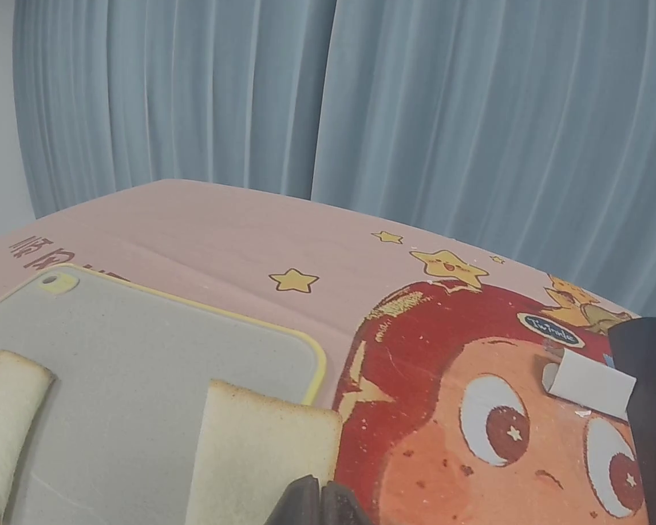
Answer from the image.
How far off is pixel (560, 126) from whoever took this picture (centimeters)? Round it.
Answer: 64 cm
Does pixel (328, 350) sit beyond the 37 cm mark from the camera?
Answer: Nope
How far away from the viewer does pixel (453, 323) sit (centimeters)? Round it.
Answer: 20 cm
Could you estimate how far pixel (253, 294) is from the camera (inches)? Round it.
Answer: 8 in
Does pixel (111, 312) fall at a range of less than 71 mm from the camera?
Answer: Nope
